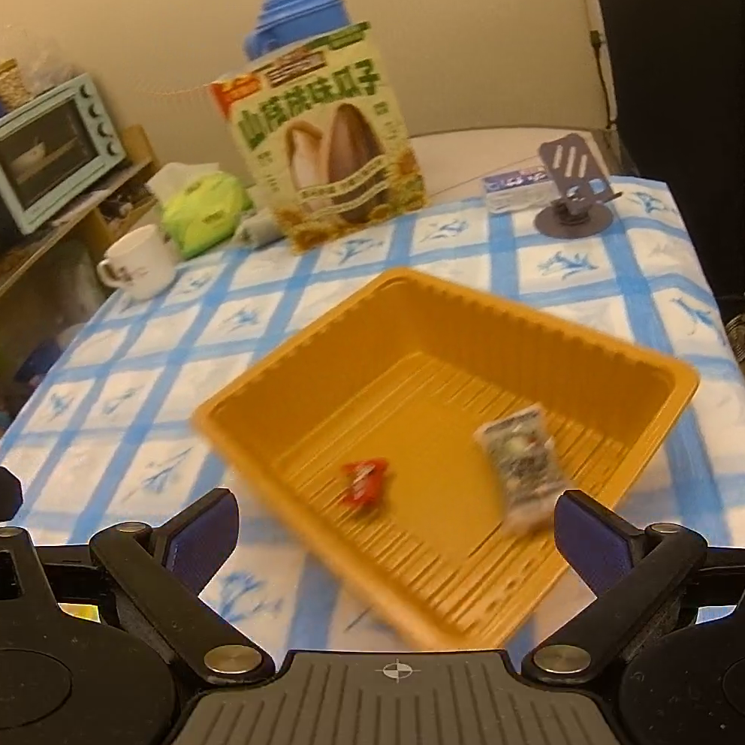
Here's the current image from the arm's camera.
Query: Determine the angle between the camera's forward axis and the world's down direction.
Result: 52°.
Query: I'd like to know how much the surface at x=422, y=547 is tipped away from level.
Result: 1°.
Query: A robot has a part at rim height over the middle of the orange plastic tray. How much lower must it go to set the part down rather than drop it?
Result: 0.06 meters.
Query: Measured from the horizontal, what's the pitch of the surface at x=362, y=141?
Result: 88°.
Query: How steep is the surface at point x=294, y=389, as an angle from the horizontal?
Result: 75°.
